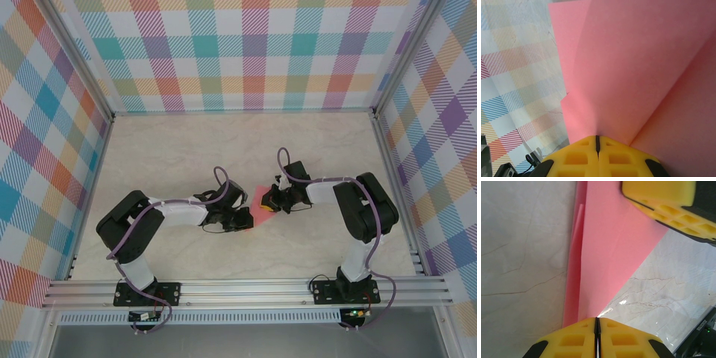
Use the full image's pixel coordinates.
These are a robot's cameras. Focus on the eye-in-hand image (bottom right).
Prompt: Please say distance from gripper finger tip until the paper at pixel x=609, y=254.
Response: roughly 5 cm

